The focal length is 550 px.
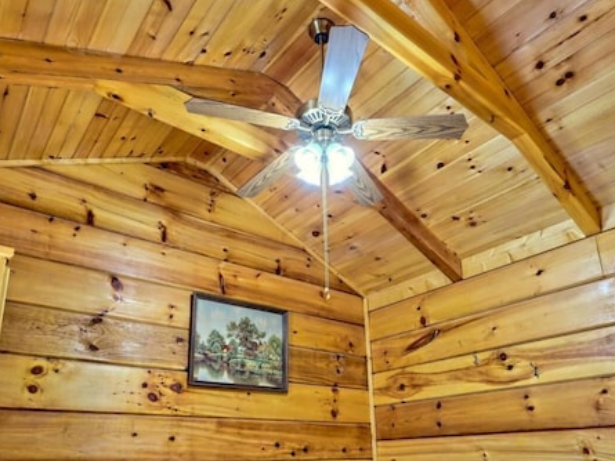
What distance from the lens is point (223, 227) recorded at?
3.73m

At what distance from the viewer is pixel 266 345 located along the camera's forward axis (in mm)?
3621

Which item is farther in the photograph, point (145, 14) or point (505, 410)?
point (505, 410)

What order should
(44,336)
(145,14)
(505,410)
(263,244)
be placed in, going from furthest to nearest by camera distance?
(263,244), (505,410), (44,336), (145,14)

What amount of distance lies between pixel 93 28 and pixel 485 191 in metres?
2.23

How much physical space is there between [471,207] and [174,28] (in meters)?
2.01

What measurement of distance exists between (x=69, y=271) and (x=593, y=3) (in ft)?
9.17

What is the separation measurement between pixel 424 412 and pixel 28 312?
100 inches

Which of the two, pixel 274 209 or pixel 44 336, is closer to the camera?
pixel 44 336

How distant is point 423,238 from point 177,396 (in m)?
1.80

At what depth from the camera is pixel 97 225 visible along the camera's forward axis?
3148 mm

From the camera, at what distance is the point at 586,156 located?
2.85 m

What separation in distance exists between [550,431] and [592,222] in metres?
1.17

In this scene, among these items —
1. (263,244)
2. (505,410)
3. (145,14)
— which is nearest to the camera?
(145,14)

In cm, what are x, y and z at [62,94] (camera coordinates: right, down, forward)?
(-110, -61, 244)

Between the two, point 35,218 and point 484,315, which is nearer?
point 35,218

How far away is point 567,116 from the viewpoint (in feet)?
8.86

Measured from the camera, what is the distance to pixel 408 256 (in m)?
3.87

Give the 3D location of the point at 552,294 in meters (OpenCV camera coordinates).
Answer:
(1.41, 0.37, 3.23)

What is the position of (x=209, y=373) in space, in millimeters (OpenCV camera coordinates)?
(-596, 867, 3304)

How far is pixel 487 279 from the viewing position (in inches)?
141

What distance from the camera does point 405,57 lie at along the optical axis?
2.18m

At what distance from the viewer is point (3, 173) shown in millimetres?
2885
